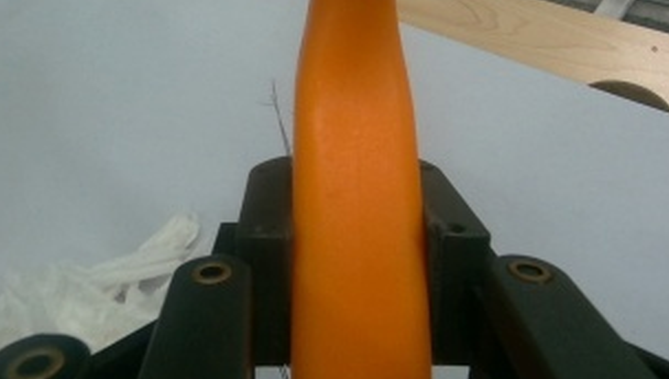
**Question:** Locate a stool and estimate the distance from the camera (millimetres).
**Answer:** The camera can't see the stool from here.

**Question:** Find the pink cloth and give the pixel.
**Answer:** I don't see the pink cloth anywhere in the frame.

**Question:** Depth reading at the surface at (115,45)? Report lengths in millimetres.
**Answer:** 296 millimeters

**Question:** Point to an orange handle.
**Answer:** (359,236)

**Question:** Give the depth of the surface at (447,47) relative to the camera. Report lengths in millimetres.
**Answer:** 286 millimeters

